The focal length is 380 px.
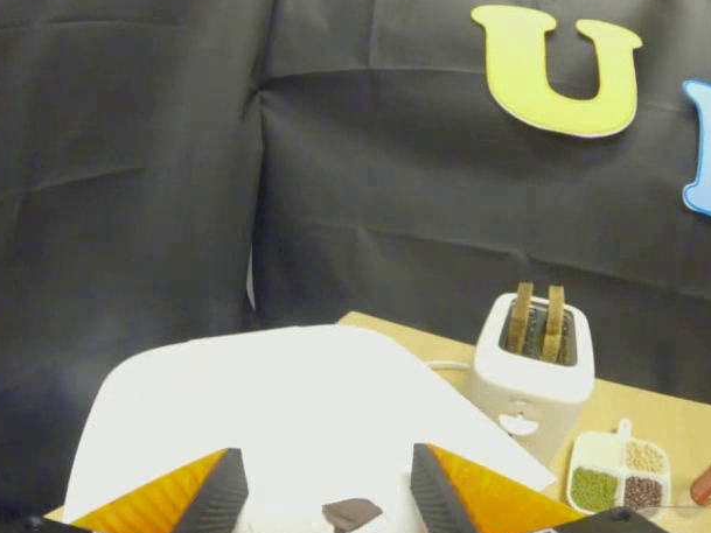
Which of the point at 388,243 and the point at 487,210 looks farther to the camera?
the point at 388,243

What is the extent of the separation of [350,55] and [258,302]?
2.177 ft

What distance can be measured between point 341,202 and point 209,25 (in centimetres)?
47.7

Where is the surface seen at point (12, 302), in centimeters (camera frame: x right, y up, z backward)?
(-51.8, -4.9, -38.5)

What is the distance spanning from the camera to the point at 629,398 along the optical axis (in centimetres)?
48.4

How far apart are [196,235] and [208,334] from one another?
0.233 meters

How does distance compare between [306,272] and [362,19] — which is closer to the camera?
[362,19]

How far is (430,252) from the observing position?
668mm

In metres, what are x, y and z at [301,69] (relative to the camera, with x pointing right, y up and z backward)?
(-0.096, 0.451, -0.645)

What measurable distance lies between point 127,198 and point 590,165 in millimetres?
749

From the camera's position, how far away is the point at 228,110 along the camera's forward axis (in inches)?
23.76

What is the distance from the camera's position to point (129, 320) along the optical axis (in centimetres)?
56.0

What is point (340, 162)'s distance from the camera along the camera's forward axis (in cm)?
68.3

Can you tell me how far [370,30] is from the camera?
57.1 cm

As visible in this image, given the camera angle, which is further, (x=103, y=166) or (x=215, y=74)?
(x=215, y=74)

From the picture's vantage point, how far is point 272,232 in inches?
31.27

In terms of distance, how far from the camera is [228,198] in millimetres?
661
